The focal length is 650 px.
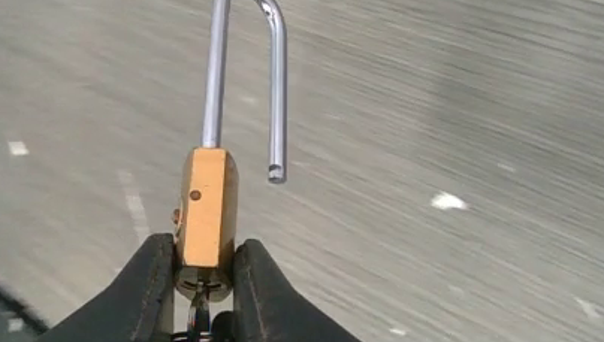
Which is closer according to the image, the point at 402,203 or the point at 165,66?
the point at 402,203

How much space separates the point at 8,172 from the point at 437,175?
28.7 centimetres

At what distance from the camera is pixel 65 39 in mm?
372

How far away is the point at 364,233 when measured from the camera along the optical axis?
0.296 meters

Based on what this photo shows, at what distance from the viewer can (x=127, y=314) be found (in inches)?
3.67

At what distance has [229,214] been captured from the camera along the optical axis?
0.450ft

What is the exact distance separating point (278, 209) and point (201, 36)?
9.6 cm

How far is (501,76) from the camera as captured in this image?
0.858 ft

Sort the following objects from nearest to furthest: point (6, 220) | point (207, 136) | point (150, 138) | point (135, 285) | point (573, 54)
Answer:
point (135, 285), point (207, 136), point (573, 54), point (150, 138), point (6, 220)

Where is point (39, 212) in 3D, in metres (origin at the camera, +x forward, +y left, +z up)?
(0.402, 0.171, -0.027)

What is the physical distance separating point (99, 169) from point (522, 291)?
235 mm

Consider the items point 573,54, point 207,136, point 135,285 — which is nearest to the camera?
point 135,285

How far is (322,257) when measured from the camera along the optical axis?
12.12 inches

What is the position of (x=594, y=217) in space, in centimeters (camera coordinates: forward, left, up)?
(25.2, -10.6, -1.7)

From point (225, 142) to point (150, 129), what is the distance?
0.050 m

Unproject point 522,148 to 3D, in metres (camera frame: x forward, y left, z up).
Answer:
(0.261, -0.083, 0.009)

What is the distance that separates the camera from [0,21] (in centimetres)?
39.9

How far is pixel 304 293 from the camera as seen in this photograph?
1.033ft

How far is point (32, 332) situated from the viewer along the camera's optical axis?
421mm

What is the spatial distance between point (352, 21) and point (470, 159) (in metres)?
0.077

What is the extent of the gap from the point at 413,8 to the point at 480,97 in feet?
0.151

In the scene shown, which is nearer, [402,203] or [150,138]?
[402,203]

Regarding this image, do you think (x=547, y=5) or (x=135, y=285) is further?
(x=547, y=5)
